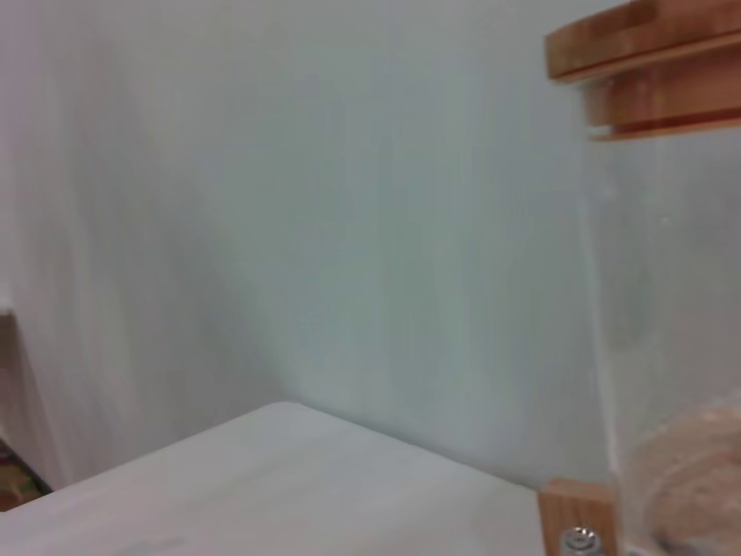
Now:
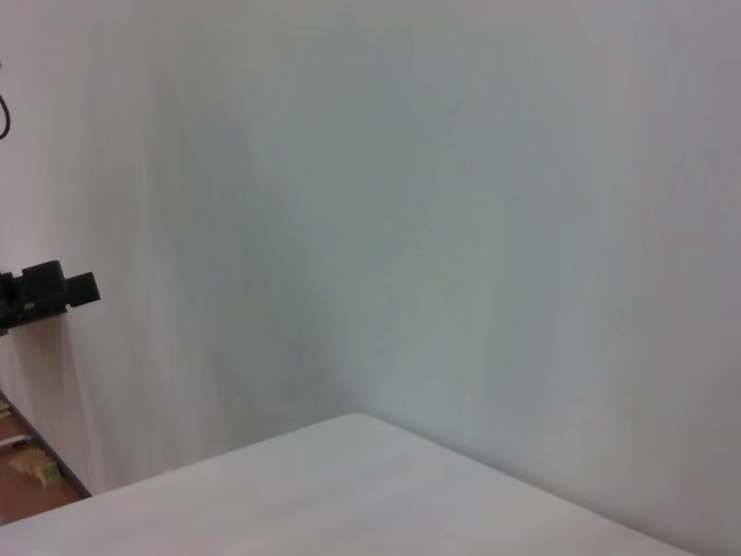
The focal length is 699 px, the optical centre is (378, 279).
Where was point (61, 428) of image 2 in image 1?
[31, 442]
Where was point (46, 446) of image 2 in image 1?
[22, 462]
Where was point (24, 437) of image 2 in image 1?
[1, 456]
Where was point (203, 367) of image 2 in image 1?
[146, 370]
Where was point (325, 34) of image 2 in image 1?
[210, 31]
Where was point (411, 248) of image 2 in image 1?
[310, 236]
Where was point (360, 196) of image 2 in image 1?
[260, 189]
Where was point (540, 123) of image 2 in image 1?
[401, 106]
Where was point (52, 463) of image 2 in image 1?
[28, 478]
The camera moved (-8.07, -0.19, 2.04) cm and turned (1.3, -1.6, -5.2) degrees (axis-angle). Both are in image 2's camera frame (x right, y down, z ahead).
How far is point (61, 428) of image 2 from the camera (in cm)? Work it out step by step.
Same point in image 1: (31, 442)
Lens distortion: small
Without the rotation = (31, 442) rotated by (-1.3, 1.6, 5.2) degrees = (39, 425)
Shift in x = 39 - 61 = -22 px
Pixels from centre = 39 - 378 = -339 px
Depth = (focal length * move right - pixels from centre * move ahead) / shift = (699 * (-8.07) - (-339) * 2.04) / (-22) = (-5640.93 - (-691.56)) / (-22) = -4949.37 / (-22) = 225.0 cm
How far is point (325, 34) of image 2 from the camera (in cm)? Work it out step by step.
Same point in image 1: (210, 31)
Lens distortion: small
Without the rotation = (210, 31) rotated by (-1.3, 1.6, 5.2) degrees = (254, 37)
Shift in x = 254 - 325 = -71 px
Pixels from centre = 254 - 378 = -124 px
Depth = (focal length * move right - pixels from centre * move ahead) / shift = (699 * (-8.07) - (-124) * 2.04) / (-71) = (-5640.93 - (-252.96)) / (-71) = -5387.97 / (-71) = 75.9 cm
